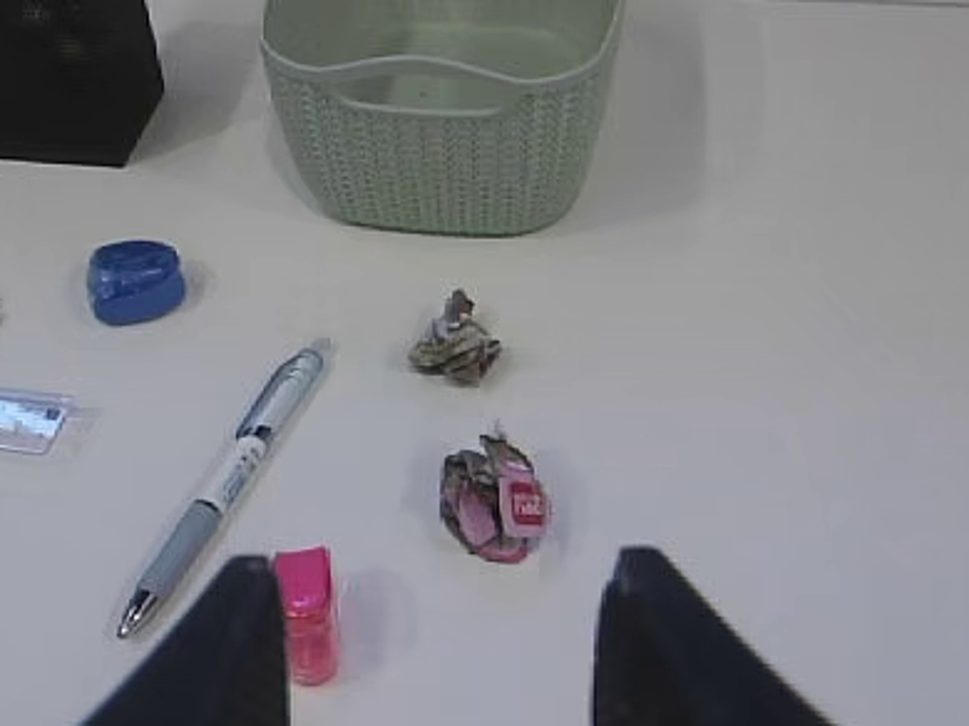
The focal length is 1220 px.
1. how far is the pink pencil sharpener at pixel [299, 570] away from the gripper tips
27.5 cm
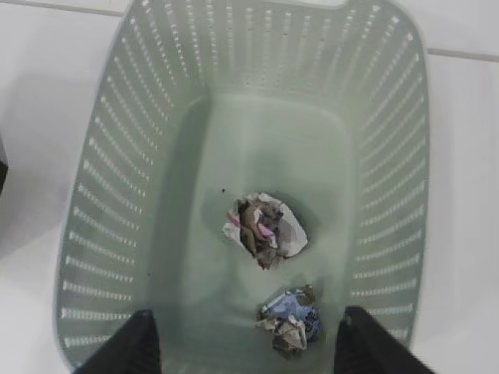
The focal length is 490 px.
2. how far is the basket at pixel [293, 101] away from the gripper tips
22.8 cm
